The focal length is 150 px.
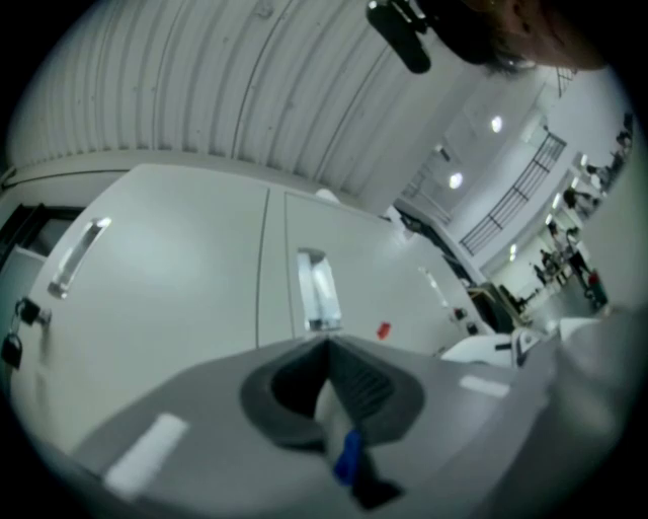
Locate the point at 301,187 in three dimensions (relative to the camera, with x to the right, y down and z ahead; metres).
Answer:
(-0.202, -0.612, 1.208)

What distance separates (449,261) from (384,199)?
350.9 centimetres

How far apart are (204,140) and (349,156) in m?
1.218

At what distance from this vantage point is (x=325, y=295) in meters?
0.169

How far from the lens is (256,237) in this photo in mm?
178

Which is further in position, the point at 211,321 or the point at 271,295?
the point at 271,295

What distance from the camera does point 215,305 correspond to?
0.110 metres

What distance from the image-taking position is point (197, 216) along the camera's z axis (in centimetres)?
15.5

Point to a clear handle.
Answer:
(315, 290)

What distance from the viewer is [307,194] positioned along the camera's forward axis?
0.313m

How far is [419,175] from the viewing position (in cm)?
351.9

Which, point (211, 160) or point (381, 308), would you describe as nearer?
point (381, 308)

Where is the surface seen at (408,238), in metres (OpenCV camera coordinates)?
(0.250, -0.062, 0.423)

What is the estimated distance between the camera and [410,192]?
3.904 m

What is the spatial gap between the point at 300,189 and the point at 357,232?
107.8 centimetres

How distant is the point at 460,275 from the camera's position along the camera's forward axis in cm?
339.9

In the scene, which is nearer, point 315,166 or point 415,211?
point 315,166

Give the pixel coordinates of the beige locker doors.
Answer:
[181, 263]

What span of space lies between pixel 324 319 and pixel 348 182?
1.520m
